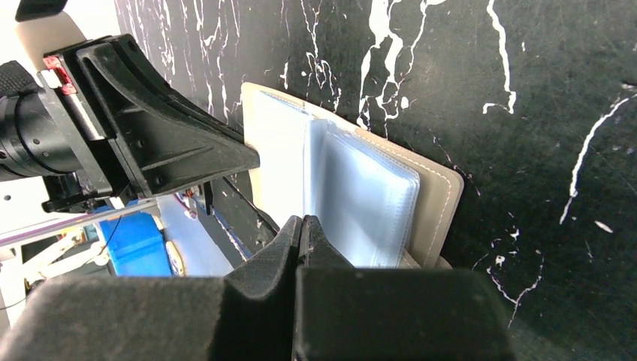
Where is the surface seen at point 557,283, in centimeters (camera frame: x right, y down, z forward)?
(8.1, 3.4, 11.0)

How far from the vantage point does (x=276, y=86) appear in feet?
0.70

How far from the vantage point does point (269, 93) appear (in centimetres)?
20.7

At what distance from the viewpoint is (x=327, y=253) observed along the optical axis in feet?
0.31

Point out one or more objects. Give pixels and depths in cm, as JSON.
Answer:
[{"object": "sleeves", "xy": [360, 203], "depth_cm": 15.6}]

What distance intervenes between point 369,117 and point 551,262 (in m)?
0.09

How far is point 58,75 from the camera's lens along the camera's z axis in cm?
17.5

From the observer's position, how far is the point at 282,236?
115mm

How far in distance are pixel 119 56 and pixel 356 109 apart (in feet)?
0.53

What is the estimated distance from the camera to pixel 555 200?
0.339 feet

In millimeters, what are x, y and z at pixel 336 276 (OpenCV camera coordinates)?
(2, 10, 34)

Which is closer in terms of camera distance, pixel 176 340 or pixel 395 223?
pixel 176 340

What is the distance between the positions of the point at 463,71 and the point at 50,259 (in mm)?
1503

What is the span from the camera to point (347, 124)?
16.8 cm

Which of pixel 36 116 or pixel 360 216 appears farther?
pixel 36 116

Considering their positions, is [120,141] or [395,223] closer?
[395,223]

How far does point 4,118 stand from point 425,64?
0.805 ft

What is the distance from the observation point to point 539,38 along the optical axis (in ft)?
0.31
